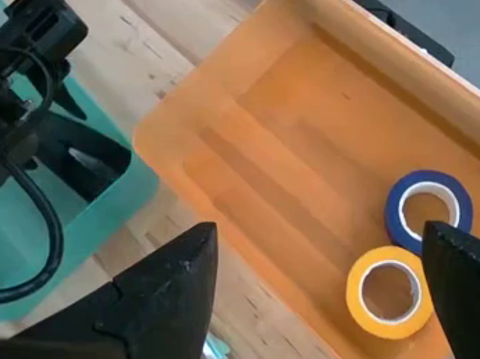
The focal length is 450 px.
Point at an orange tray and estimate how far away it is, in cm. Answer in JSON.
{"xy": [276, 134], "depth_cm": 38.3}
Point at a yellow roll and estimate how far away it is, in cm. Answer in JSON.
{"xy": [391, 291], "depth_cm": 33.1}
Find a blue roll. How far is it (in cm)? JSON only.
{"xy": [429, 208], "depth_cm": 34.6}
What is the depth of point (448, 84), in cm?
32.2
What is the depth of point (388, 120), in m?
0.370
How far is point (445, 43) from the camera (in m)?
1.318
